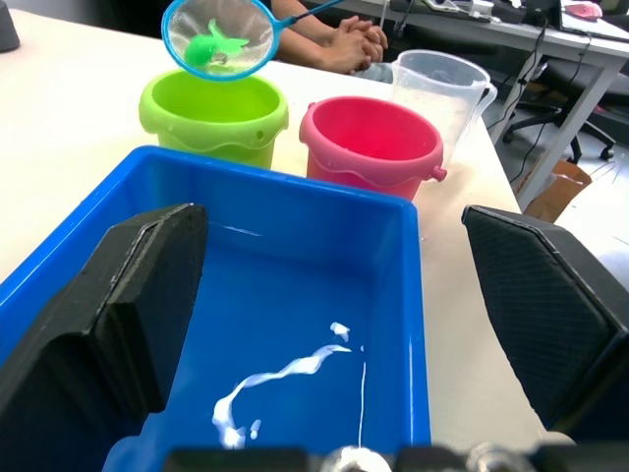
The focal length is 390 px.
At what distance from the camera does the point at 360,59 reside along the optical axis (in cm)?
87.8

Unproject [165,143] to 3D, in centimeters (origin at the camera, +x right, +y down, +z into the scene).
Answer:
(-11.0, -6.7, 28.1)

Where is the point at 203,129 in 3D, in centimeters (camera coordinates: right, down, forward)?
(-7.8, -7.4, 26.9)

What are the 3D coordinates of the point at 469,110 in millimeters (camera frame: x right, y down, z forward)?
(160, -128, 396)

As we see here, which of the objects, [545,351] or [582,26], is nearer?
[545,351]

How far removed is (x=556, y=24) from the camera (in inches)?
37.97

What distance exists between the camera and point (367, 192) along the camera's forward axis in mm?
260

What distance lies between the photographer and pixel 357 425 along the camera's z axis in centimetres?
21.3

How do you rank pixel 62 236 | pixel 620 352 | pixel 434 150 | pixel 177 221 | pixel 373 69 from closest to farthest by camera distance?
pixel 620 352
pixel 177 221
pixel 62 236
pixel 434 150
pixel 373 69

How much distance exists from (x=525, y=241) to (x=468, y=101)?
356 millimetres

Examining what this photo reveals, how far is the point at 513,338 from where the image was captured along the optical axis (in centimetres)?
7.8

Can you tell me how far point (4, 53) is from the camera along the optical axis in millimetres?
534

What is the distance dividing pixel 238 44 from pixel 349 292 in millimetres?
210

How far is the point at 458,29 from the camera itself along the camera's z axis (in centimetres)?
97.0

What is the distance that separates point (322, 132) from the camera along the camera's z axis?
0.342 m

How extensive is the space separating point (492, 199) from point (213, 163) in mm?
321

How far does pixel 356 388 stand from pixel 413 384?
0.065m

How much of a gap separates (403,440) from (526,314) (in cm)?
10.5

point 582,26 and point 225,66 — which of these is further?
point 582,26

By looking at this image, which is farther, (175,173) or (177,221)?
(175,173)

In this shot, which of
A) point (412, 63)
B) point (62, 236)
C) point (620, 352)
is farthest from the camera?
point (412, 63)

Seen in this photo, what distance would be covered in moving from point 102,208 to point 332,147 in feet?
0.485

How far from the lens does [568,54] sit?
0.954m
